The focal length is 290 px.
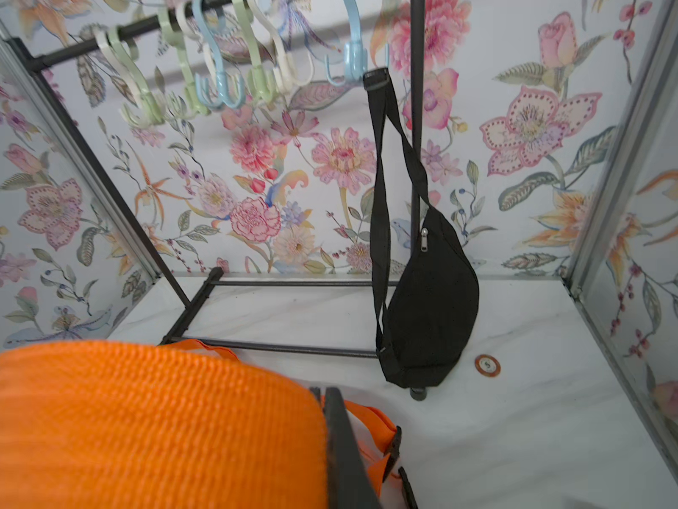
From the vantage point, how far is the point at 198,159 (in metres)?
0.683

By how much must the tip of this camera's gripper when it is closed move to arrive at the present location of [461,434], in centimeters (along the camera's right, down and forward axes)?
(19.2, 21.1, 36.4)

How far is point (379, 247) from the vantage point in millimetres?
383

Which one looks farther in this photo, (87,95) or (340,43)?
(87,95)

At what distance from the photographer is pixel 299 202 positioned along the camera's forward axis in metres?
0.708

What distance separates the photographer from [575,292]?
65.0 cm

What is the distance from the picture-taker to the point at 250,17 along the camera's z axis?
1.113ft

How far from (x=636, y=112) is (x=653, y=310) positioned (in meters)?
0.292

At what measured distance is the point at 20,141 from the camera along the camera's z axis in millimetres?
606

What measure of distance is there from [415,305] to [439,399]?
0.150 metres

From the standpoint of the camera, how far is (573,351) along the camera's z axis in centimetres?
53.1

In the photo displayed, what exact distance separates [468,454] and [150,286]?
0.970 meters

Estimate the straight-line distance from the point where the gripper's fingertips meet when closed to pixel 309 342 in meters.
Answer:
0.553

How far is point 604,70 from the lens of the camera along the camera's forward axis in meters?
0.462

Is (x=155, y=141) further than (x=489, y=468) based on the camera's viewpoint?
Yes

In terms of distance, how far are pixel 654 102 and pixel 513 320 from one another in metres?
0.386

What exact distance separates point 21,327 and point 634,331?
1.257 m

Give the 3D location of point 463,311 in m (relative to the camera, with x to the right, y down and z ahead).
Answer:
(0.223, 0.094, 0.536)

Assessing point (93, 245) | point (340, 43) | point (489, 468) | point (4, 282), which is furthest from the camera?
point (93, 245)

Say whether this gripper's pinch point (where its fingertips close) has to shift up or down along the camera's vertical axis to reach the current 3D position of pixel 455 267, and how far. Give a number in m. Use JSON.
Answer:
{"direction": "up", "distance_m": 0.028}

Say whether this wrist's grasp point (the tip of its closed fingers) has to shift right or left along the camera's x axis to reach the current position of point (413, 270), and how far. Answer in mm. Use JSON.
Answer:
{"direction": "right", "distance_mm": 135}

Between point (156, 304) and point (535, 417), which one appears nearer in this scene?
point (535, 417)

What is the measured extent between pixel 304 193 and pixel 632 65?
1.964ft

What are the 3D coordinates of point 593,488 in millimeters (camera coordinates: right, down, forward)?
(324, 278, 398)

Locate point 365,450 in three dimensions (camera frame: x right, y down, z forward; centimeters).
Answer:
(3.7, 27.2, 43.9)

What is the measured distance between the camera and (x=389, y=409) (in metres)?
0.503

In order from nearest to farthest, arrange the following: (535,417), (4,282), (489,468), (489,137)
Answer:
(489,468)
(535,417)
(489,137)
(4,282)
